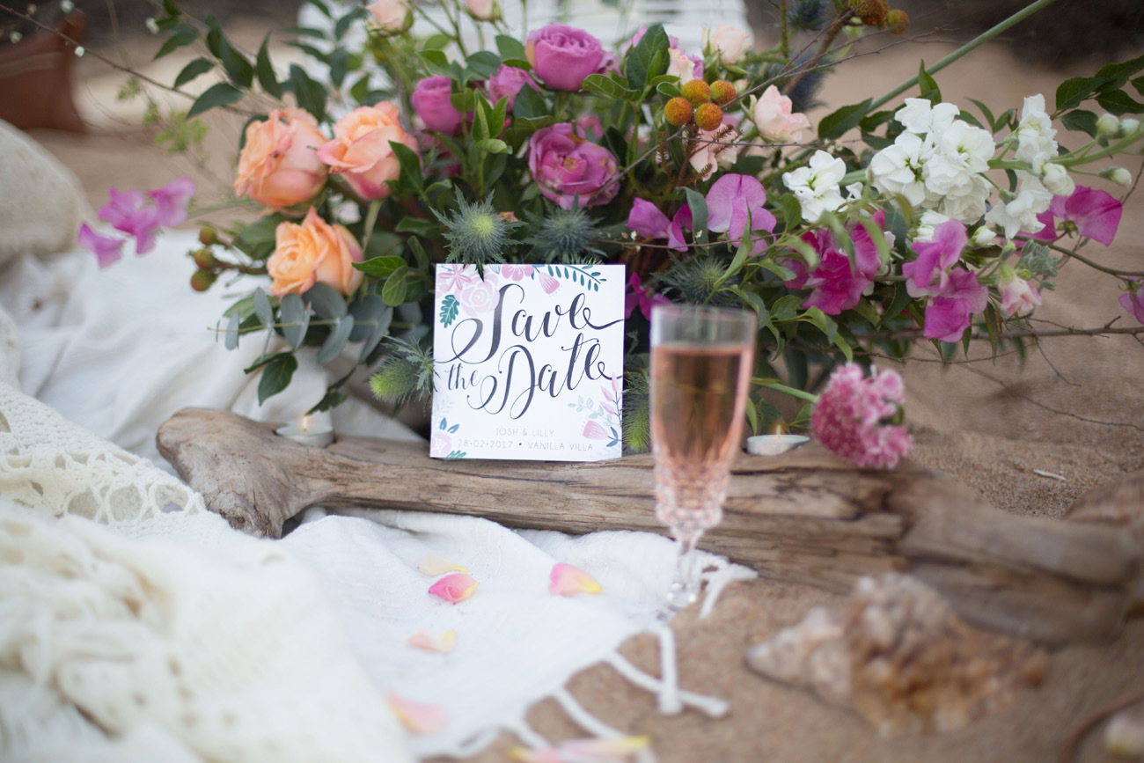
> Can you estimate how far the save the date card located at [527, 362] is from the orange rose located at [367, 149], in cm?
22.5 cm
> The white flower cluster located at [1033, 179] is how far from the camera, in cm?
54.9 cm
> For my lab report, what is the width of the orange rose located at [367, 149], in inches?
2.9 in
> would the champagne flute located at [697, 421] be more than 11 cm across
no
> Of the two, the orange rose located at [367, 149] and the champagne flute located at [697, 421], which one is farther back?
the orange rose
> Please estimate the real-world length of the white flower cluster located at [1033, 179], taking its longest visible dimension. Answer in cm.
9.6 cm
